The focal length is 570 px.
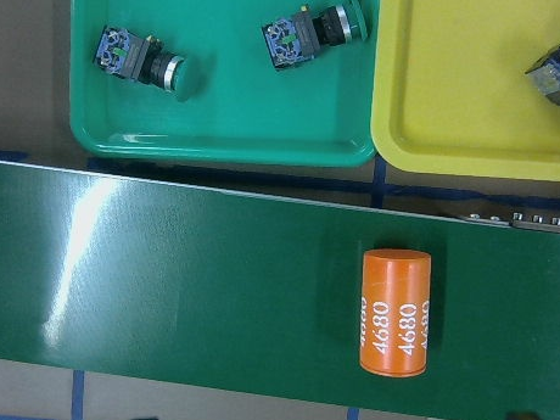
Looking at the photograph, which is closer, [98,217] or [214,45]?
[98,217]

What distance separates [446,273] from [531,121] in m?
0.16

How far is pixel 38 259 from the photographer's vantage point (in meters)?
0.42

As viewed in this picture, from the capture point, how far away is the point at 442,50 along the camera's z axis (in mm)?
463

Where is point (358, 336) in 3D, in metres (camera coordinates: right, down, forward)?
(0.058, 0.094, 0.416)

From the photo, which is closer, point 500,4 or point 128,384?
point 500,4

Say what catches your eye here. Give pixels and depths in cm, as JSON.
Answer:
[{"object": "green buttons", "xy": [140, 54], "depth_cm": 44.6}]

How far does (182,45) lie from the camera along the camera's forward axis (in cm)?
47.4

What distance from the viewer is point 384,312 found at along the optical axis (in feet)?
1.27

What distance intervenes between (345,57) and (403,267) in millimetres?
187

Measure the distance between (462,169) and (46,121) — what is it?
1.138ft

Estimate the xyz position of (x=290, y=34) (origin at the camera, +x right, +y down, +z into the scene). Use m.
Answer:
(0.008, -0.135, 0.441)

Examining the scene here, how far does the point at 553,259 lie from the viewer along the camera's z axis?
402 millimetres

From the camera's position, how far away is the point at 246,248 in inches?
16.28

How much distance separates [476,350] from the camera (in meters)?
0.41

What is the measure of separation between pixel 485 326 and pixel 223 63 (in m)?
0.29

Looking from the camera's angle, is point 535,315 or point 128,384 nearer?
point 535,315

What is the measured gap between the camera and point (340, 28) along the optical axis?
43.8 centimetres
